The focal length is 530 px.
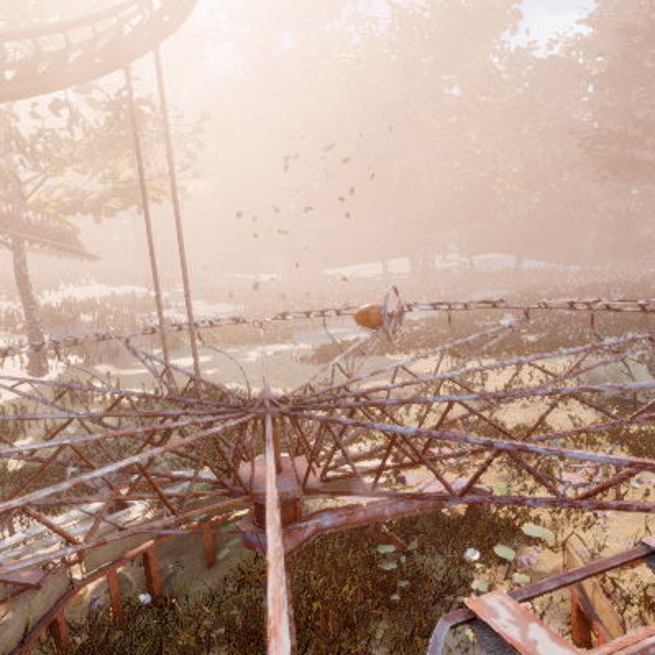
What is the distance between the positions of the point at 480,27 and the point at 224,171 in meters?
34.4

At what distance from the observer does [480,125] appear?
6567 centimetres

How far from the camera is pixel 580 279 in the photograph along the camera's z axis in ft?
236

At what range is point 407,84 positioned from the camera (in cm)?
6237

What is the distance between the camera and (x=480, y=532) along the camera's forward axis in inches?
348

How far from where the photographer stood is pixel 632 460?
2.71 metres

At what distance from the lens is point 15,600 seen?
29.5 ft

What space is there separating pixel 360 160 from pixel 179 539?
52.2 metres

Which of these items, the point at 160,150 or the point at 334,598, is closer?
the point at 334,598

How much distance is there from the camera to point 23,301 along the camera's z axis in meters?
24.4

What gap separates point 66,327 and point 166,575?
26.1 m

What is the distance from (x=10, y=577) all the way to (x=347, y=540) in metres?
5.18

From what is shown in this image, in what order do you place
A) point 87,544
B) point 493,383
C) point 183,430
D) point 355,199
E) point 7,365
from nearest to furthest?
point 87,544 < point 183,430 < point 493,383 < point 7,365 < point 355,199

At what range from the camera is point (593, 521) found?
8885 millimetres

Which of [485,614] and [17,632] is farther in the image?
[17,632]

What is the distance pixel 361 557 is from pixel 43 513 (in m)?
8.38

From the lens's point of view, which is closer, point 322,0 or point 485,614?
point 485,614

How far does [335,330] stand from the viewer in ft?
121

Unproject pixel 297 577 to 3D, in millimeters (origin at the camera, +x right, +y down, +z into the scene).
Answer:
(-483, 4035, 8168)

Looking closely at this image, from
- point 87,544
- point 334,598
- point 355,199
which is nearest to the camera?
point 87,544

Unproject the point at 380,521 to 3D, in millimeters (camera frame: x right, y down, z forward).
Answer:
(736, 2765, 7278)

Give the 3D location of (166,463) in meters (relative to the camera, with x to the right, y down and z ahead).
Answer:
(-4.04, 3.44, 12.82)

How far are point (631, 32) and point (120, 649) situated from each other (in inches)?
2320
